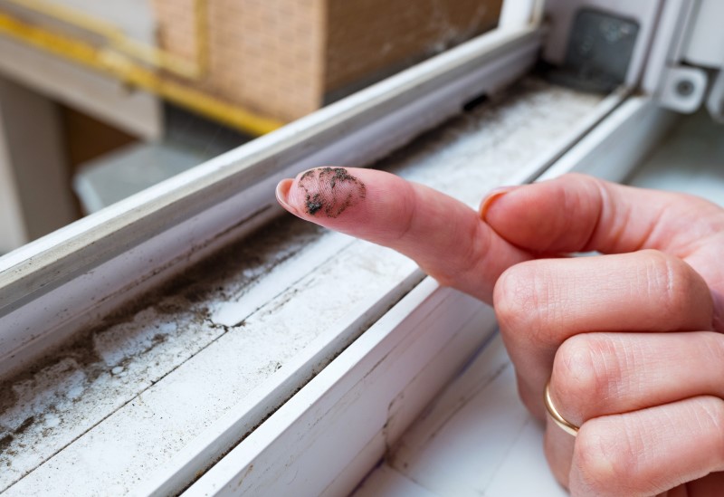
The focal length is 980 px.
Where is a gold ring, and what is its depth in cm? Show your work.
Position in the image: (557, 415)
Edges: (546, 383), (573, 435)
Apparent span = √((573 − 546)² + (435 − 383)²) = 59 px
Real span ≈ 1.4 cm
Depth = focal length × real span / apparent span = 980 × 1.4 / 59 = 23.3 cm
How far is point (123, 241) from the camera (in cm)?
23.1
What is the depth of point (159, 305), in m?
0.24
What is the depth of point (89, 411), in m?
0.21
